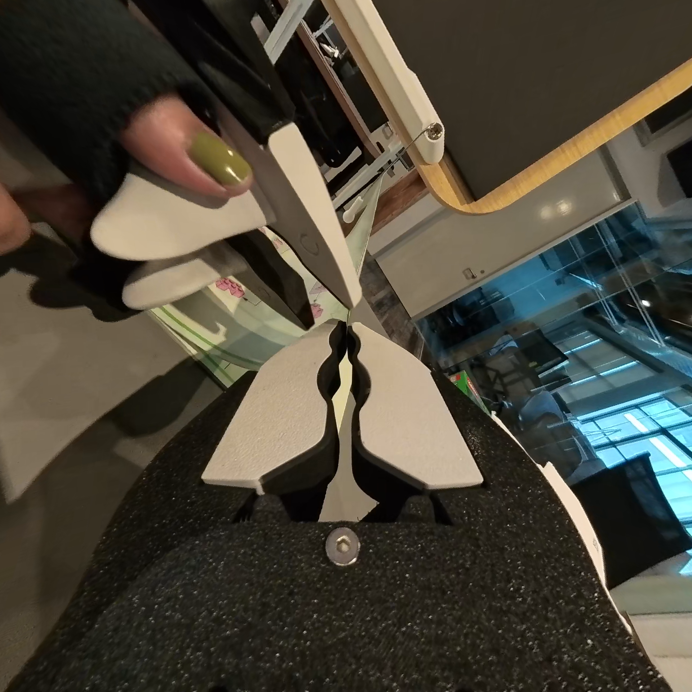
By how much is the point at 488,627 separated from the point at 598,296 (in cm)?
449.0

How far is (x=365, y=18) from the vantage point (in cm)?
20.3

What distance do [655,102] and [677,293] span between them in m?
5.67

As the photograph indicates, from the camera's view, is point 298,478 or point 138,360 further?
point 138,360

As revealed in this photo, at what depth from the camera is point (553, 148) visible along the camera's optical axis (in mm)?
229

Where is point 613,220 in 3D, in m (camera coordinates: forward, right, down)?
(3.102, 2.856, -1.338)

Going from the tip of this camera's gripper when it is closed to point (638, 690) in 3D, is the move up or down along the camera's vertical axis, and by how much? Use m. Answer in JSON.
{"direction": "down", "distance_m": 0.056}

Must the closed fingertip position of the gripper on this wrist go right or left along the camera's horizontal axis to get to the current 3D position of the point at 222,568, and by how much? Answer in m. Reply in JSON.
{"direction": "left", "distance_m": 0.020}

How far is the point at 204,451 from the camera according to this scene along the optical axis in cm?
6.9

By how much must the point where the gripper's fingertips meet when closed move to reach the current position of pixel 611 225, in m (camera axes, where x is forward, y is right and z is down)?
(2.988, 2.859, -1.291)

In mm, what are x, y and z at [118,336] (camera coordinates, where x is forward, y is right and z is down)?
(132, -103, -4)

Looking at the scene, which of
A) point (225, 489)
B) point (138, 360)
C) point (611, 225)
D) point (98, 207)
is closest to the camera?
point (225, 489)

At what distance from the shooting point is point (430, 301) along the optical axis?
3.66m

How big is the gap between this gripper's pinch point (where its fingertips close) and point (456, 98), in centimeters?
21.6

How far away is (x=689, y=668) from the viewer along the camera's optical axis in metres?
2.43

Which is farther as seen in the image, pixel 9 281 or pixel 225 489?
pixel 9 281

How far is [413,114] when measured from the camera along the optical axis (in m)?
0.21

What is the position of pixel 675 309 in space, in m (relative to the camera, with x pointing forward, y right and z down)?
(4.115, 4.672, -0.524)

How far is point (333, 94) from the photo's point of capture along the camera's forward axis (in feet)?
4.28

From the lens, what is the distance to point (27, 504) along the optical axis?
88 millimetres

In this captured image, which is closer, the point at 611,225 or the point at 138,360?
the point at 138,360

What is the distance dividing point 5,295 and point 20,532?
3.22 inches

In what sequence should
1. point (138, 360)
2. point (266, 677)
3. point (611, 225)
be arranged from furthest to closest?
point (611, 225) → point (138, 360) → point (266, 677)

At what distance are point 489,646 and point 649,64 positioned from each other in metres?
0.37

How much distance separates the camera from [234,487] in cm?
6.2

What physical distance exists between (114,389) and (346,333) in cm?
9.9

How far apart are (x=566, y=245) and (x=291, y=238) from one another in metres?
4.23
